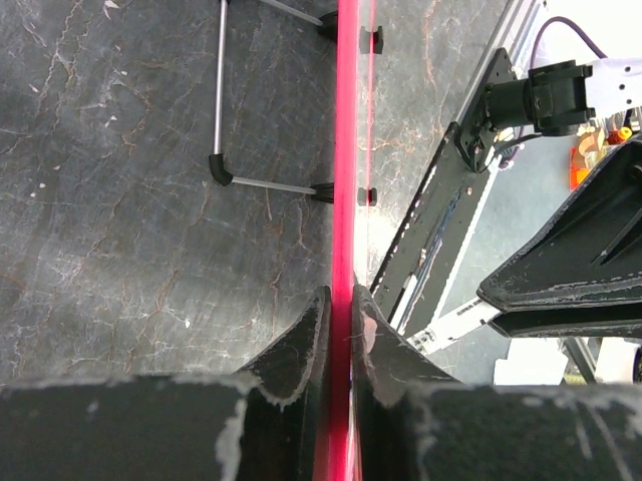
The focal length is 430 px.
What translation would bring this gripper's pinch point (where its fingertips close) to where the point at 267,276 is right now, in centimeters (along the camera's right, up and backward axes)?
(-5.2, -1.1, -22.7)

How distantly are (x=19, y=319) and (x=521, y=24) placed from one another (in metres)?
0.758

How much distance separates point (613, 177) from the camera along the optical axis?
15.2cm

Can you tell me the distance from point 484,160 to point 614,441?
2.032 ft

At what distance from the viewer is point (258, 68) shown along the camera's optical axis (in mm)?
359

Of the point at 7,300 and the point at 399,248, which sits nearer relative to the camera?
the point at 7,300

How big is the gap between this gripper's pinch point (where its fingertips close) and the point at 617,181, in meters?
0.110

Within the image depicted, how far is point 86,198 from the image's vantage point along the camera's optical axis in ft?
0.922

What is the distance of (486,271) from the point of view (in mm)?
632

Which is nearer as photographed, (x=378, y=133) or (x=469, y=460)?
(x=469, y=460)

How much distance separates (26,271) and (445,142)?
1.518 ft

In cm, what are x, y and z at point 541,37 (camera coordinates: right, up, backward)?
(38.8, 35.8, -73.7)

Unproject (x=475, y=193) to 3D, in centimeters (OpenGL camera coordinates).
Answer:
(21.9, 6.6, -60.0)

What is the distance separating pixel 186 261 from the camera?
0.326 meters

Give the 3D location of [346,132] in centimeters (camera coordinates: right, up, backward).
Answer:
(0.7, 3.0, -12.1)

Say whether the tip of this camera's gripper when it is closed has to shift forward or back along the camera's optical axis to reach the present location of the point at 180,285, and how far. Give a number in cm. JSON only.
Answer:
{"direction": "forward", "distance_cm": 17.5}

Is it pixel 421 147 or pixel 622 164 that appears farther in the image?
pixel 421 147

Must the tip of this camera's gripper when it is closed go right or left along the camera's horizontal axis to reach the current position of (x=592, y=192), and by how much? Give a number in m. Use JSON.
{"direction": "right", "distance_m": 0.092}

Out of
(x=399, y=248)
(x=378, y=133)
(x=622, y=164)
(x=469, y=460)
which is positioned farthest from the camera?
(x=399, y=248)

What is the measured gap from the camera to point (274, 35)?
36.9cm

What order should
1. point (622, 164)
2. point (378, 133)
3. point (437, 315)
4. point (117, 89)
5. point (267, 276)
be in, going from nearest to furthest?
1. point (622, 164)
2. point (117, 89)
3. point (267, 276)
4. point (378, 133)
5. point (437, 315)

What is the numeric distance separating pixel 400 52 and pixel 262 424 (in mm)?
501

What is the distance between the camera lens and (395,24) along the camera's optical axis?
0.473 meters

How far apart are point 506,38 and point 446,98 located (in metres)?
0.200

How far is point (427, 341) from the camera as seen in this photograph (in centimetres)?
15.2

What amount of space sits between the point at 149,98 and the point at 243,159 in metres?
0.081

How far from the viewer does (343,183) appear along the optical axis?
0.121 meters
